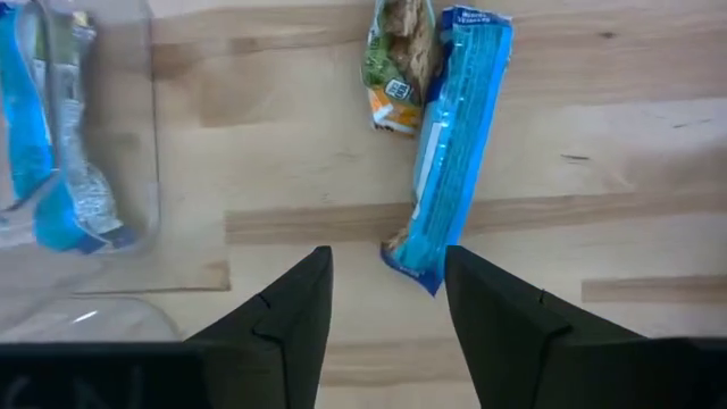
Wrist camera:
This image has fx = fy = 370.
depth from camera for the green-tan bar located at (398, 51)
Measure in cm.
16.0

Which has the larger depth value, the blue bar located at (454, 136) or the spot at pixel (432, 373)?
spot at pixel (432, 373)

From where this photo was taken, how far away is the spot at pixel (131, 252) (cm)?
20.1

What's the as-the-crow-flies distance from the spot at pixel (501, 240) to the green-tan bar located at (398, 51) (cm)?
10.6

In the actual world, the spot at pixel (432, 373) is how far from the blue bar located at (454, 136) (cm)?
12.6

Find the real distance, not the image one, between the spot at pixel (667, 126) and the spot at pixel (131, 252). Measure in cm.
28.6

